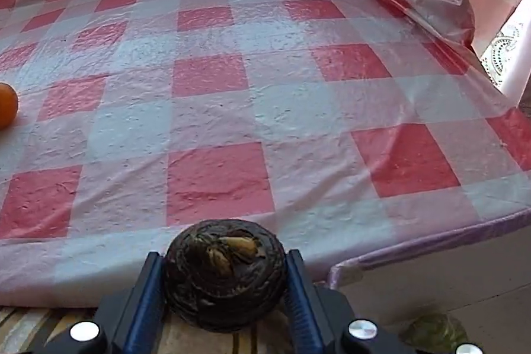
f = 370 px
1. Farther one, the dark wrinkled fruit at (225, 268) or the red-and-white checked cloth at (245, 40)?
the red-and-white checked cloth
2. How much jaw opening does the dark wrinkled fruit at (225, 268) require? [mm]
37 mm
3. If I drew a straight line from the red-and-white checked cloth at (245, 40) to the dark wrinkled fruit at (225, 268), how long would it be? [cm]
25 cm
